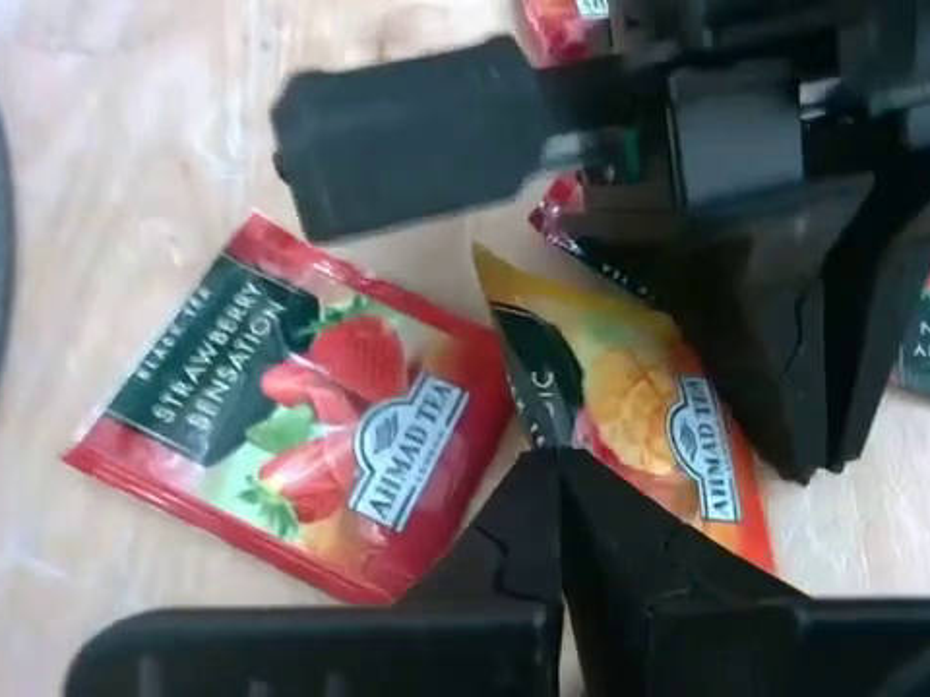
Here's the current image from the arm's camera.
What's the minimum gripper opening that fits around the red packet @ column 305, row 417 in cm?
=> 7.4 cm.
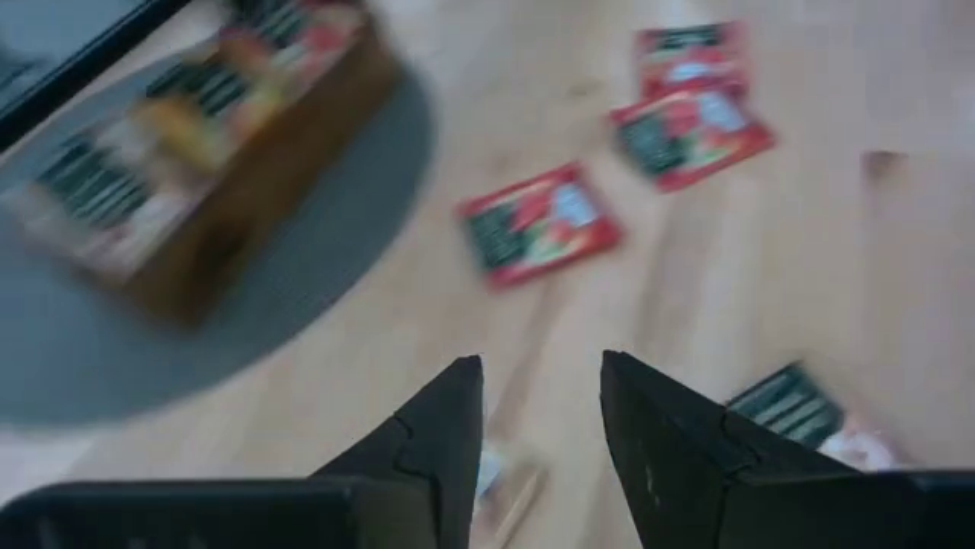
What's the minimum gripper opening that fits around the red strawberry tea packet @ column 540, row 223 in cm?
=> 7.3 cm.
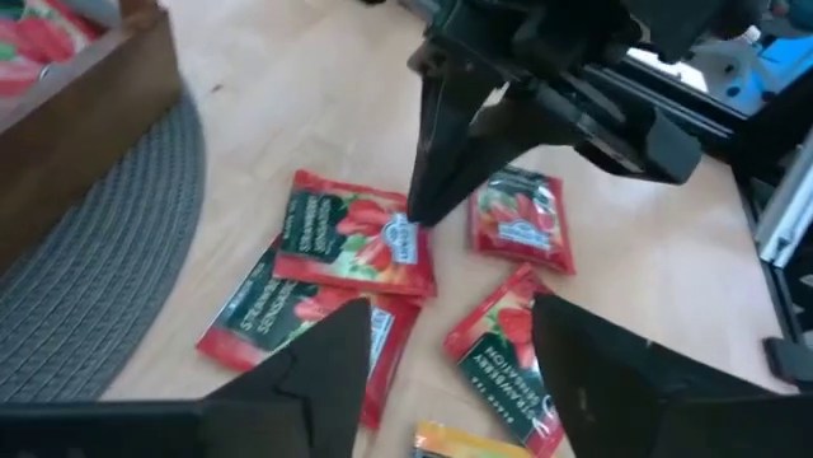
What's the minimum gripper opening that fits around the red strawberry packet @ column 351, row 247 in cm?
=> 7.1 cm.
